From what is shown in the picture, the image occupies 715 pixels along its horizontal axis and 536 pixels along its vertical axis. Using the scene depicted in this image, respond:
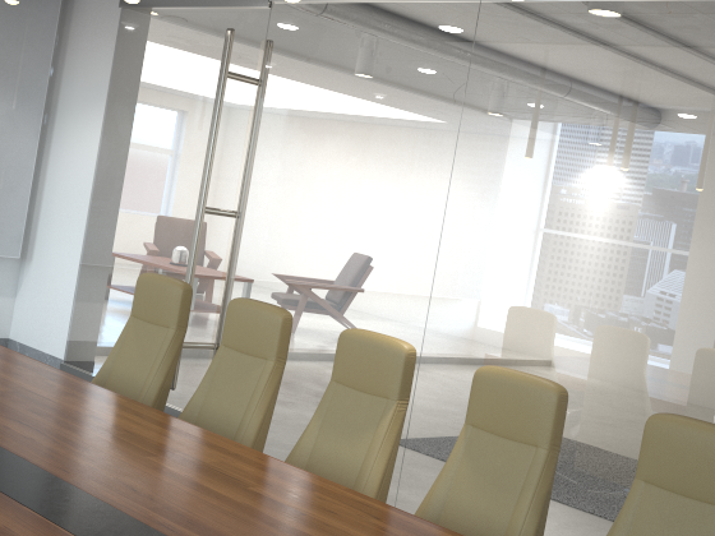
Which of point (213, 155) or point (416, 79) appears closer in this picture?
point (416, 79)

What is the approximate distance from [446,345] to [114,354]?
6.64 ft

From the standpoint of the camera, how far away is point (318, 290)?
781cm

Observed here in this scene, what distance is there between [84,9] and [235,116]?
255 centimetres

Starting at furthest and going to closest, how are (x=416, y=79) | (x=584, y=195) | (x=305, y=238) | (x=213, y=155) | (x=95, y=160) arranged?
(x=95, y=160) → (x=213, y=155) → (x=305, y=238) → (x=416, y=79) → (x=584, y=195)

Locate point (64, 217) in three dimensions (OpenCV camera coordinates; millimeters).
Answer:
(-2616, -453, 10191)

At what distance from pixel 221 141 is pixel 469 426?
464cm

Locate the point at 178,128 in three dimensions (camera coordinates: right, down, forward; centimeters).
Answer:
(-143, -112, 908)

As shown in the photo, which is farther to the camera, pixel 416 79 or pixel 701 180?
pixel 416 79

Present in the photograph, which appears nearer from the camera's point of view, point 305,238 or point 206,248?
point 305,238

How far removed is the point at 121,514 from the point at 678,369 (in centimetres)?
339

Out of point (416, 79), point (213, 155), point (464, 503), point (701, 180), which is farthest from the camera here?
point (213, 155)

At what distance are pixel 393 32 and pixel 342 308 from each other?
1.88m

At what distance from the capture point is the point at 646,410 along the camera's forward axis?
6.01 meters

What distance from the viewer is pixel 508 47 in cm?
683

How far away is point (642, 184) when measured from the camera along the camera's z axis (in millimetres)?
6121

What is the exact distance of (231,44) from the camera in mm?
8426

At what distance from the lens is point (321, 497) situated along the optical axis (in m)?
4.09

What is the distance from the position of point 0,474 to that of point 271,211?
465cm

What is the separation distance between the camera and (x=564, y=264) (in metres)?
6.43

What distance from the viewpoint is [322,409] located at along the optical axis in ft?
16.8

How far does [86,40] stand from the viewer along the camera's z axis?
10.2 meters

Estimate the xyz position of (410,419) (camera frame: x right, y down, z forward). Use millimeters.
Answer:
(335, 951, 7148)
